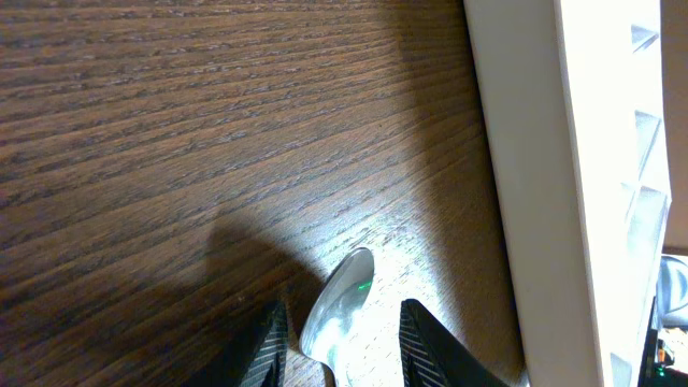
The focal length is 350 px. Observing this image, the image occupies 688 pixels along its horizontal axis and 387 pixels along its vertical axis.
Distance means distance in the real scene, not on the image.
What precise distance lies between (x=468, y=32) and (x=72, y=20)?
0.558 feet

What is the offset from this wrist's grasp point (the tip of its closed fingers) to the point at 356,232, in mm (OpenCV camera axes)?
(5, -20, 27)

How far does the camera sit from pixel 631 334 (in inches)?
9.95

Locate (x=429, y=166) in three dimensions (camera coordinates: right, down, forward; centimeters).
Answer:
(3.7, -1.2, 15.4)

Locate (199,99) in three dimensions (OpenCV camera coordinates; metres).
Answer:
(-0.035, -0.023, 0.085)

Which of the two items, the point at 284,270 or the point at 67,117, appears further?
the point at 284,270

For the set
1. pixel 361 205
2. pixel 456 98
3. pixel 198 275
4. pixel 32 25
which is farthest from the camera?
pixel 456 98

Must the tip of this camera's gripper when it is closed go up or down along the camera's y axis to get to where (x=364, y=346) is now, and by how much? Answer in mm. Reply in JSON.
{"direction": "down", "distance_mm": 21}

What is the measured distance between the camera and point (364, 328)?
12.5 cm

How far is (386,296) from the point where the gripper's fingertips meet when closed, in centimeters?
4.2

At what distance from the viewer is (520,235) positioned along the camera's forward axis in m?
0.192

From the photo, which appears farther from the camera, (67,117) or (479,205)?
(479,205)

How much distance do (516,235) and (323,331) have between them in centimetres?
13.7

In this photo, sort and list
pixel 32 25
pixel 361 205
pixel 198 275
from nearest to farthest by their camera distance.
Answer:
1. pixel 32 25
2. pixel 198 275
3. pixel 361 205

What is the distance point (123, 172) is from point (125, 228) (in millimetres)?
12

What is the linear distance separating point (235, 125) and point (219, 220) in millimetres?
25

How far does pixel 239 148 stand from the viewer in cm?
9.2

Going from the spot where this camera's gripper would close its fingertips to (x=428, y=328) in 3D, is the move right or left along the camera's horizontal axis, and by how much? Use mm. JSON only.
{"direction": "right", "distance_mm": 19}

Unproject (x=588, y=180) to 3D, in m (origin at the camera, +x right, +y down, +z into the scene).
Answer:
(0.105, -0.006, 0.149)

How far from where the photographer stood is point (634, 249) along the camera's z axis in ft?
1.158

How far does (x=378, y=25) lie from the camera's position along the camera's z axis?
0.430 feet

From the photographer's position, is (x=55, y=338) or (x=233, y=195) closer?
(x=55, y=338)

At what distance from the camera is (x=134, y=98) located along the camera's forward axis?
75 mm

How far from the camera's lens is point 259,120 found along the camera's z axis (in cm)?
9.6

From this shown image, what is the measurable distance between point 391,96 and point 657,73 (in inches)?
18.65

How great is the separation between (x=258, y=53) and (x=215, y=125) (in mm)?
25

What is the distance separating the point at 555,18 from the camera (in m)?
0.131
